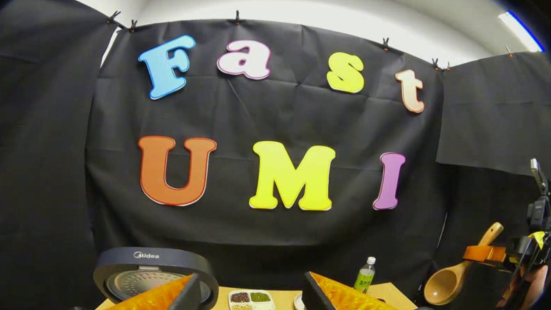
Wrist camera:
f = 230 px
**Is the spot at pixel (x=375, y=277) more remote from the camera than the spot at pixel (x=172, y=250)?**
Yes

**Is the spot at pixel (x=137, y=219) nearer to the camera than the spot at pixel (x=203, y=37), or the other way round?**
The spot at pixel (x=137, y=219) is closer to the camera.

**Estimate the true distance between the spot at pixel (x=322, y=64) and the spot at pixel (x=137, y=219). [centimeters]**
Approximately 105.5 centimetres.

